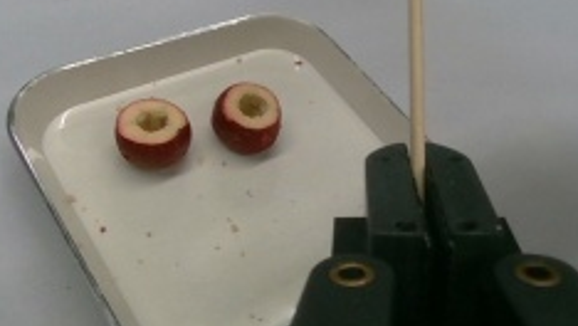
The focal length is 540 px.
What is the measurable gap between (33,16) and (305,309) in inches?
10.52

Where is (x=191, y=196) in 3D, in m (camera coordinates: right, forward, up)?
(-0.039, 0.226, -0.014)

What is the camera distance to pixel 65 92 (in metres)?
0.241

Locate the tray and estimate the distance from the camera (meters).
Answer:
(67, 90), 0.241 meters

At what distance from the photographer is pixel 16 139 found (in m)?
0.212

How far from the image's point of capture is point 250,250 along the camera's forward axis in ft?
0.705

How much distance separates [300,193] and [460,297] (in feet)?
0.532

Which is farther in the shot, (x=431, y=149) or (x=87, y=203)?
(x=87, y=203)

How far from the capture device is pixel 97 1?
0.296 metres

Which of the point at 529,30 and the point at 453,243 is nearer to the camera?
the point at 453,243

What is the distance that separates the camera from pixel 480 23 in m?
0.343

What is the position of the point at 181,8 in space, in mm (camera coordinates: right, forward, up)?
(-58, 303, 85)

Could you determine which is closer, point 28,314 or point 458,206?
point 458,206

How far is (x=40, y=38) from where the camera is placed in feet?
0.896

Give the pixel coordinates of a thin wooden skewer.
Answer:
[416, 20]

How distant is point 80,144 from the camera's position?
23.6cm

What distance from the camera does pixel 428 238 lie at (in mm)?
86

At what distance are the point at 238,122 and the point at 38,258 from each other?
0.292ft

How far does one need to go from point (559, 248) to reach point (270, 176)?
140mm
